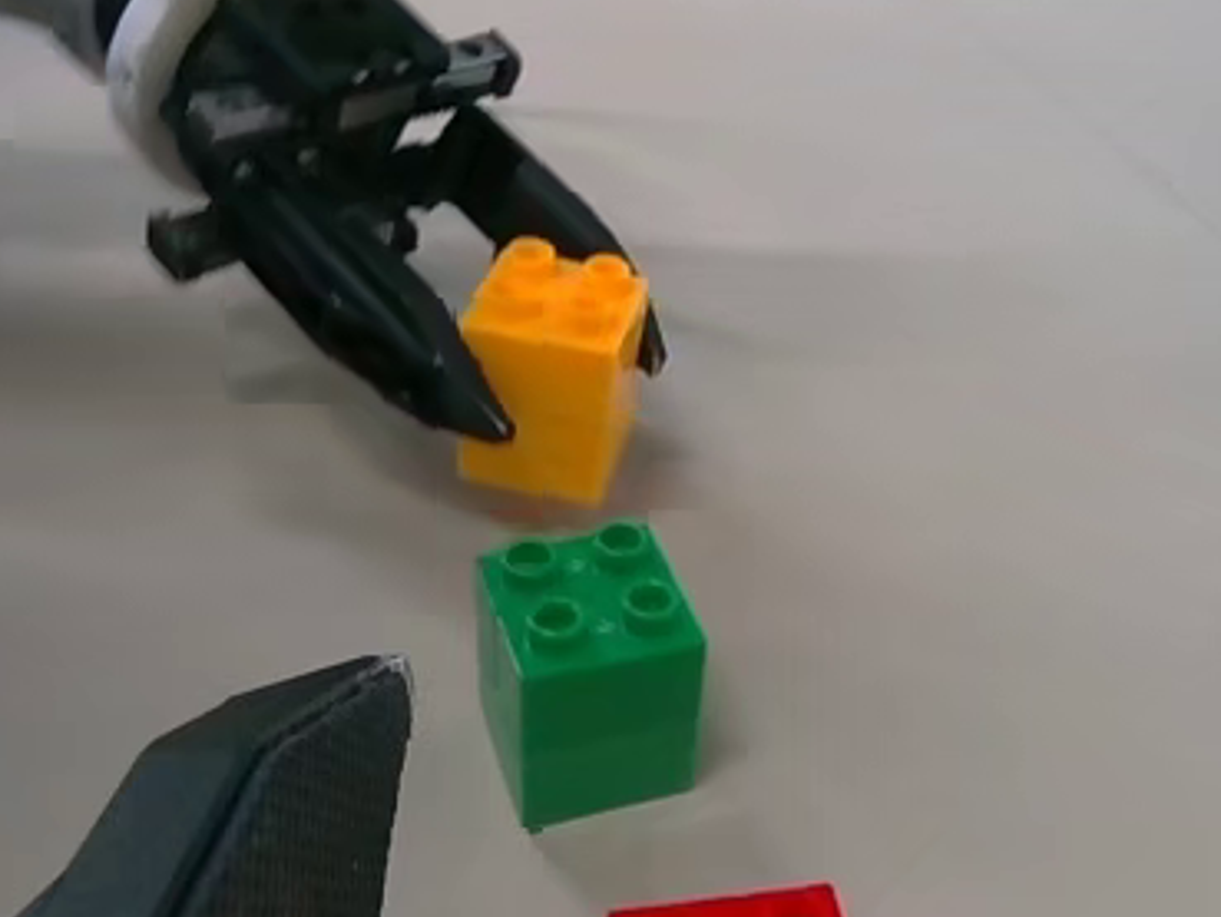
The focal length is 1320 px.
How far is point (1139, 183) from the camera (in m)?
0.442
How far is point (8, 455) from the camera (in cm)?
27.4
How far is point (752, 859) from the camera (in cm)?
21.9
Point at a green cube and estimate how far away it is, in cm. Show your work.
Position in the image: (590, 637)
Endpoints: (558, 542), (628, 801)
Apparent size = sqrt((628 - 558)**2 + (801 - 542)**2) = 268 px
Physical size ~ 4.5 cm
Distance = focal length * physical size / apparent size = 1320 * 4.5 / 268 = 22.2 cm
